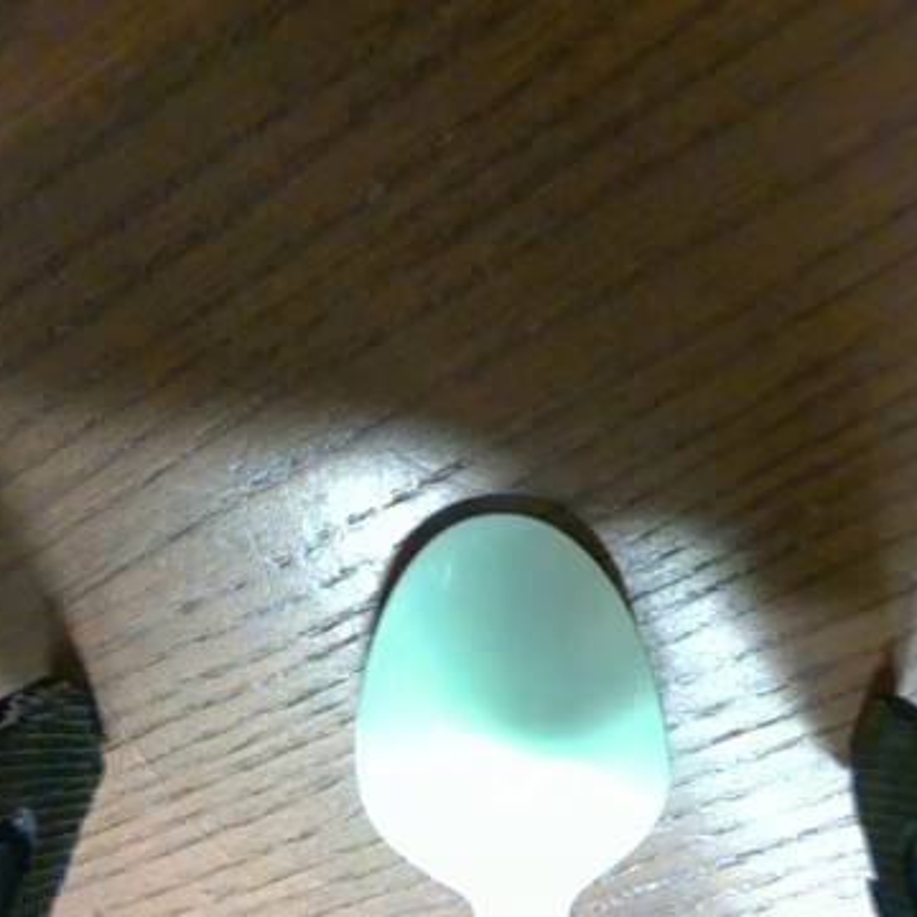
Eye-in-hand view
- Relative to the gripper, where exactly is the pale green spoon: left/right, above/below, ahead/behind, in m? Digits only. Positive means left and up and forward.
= -0.006, +0.006, -0.004
